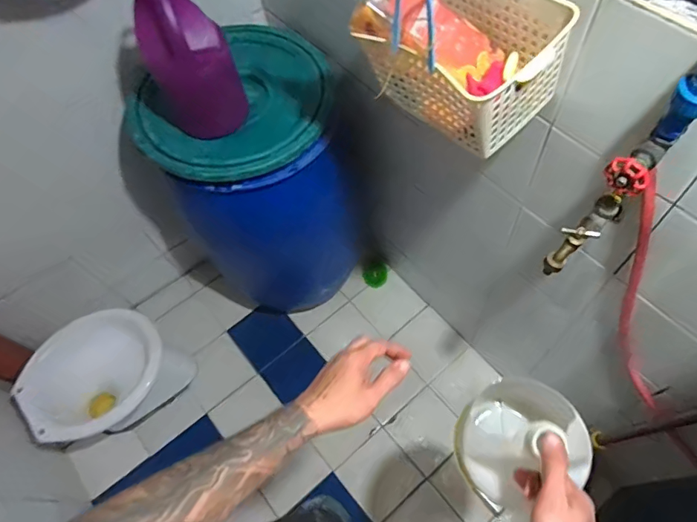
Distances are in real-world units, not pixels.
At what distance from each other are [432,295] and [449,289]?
0.368ft

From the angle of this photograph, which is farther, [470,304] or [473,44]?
[470,304]

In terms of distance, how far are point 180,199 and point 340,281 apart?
0.585 metres

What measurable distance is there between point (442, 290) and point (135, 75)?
1005mm

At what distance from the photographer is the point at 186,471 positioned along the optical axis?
40.7 centimetres

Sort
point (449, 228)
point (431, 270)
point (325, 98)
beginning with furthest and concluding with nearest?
point (431, 270) → point (449, 228) → point (325, 98)

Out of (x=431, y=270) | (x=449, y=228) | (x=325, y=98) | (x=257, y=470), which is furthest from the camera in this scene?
(x=431, y=270)

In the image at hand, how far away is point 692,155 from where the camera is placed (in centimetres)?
53.0

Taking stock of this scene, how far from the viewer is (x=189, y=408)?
1.547 m

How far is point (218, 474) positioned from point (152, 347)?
1125 mm

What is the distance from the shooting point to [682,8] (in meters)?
0.469

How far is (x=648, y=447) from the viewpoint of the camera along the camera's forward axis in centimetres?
119.4

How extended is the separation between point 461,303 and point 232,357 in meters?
0.802

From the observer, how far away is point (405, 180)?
1314mm

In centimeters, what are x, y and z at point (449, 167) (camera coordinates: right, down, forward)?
(23.3, -21.5, 105.6)

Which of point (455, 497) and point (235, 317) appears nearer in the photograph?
point (455, 497)

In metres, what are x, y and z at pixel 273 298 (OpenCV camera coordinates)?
(-0.262, 0.133, 1.656)

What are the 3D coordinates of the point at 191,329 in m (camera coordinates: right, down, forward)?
(-0.540, 0.238, 1.627)

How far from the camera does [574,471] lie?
539 mm

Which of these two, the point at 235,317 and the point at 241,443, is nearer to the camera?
the point at 241,443

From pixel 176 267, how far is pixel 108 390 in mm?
453

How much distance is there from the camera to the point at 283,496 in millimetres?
1336

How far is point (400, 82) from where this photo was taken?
0.664m
